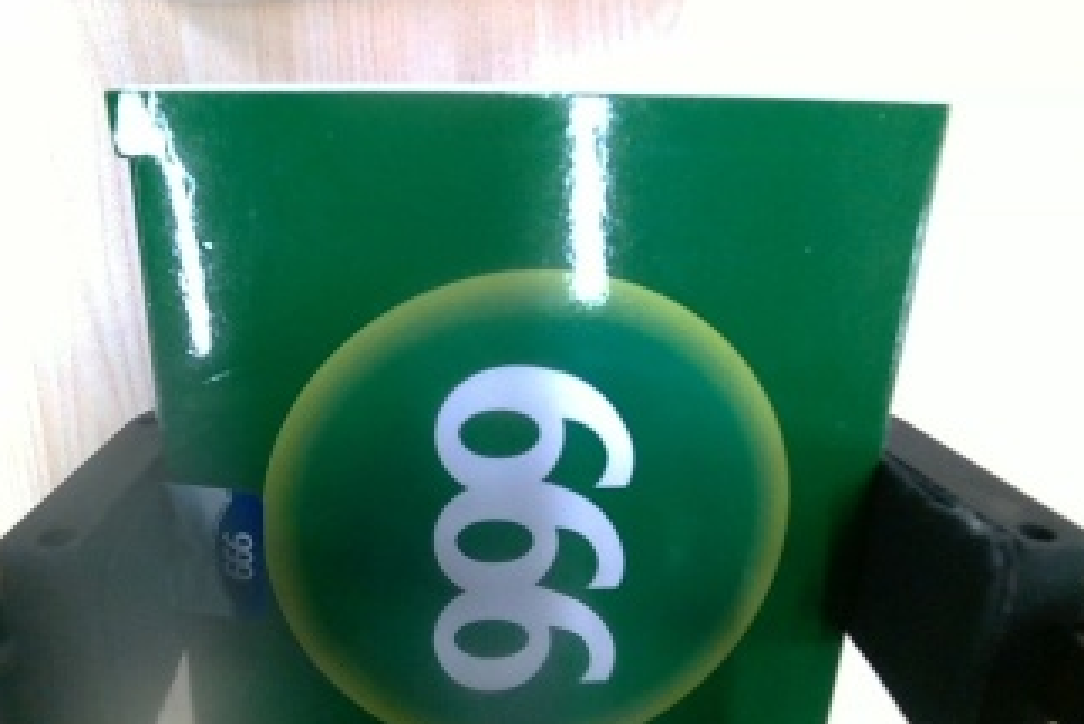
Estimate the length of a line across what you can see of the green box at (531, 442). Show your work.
True size ≈ 7.5 cm
Opposite edges: (167, 440), (881, 445)
Size in pixels = √((881 − 167)² + (445 − 440)²) = 714 px
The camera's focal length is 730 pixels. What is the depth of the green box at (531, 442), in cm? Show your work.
Distance = focal length × true size / size in pixels = 730 × 7.5 / 714 = 7.7 cm
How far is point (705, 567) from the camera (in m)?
0.078
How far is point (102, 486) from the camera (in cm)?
7.5
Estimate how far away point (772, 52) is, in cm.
18.8
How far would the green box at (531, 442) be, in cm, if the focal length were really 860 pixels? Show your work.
Distance = focal length × true size / size in pixels = 860 × 7.5 / 714 = 9.0 cm
